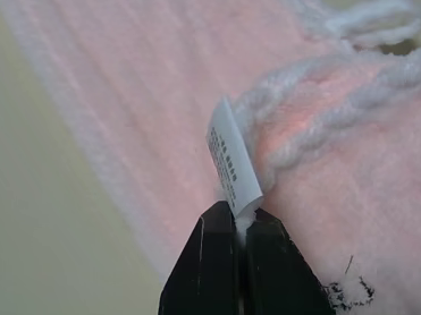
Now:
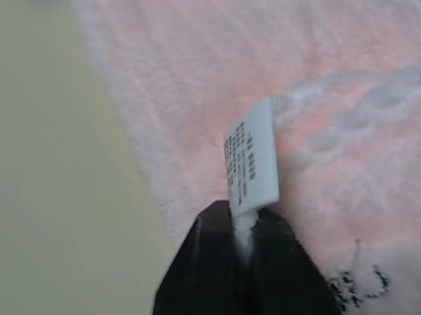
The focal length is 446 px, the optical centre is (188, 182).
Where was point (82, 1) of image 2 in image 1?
[5, 1]
